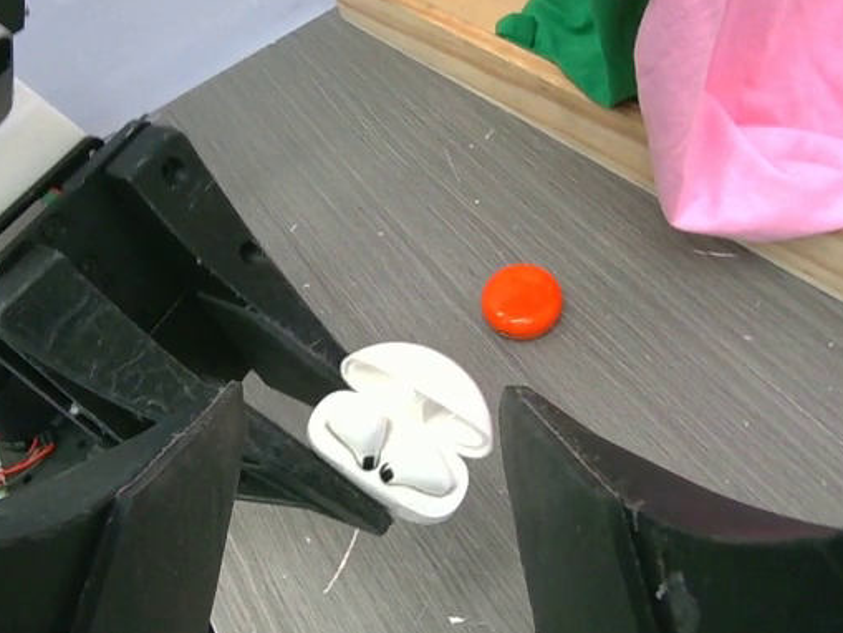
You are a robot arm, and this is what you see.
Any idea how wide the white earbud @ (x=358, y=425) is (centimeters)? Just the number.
1.7
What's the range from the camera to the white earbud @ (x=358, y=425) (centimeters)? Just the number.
17.8
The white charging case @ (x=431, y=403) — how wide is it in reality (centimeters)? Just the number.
3.9
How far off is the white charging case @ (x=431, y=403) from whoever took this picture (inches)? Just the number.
6.9
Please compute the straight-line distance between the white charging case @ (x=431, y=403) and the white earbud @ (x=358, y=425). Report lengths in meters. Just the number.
0.021
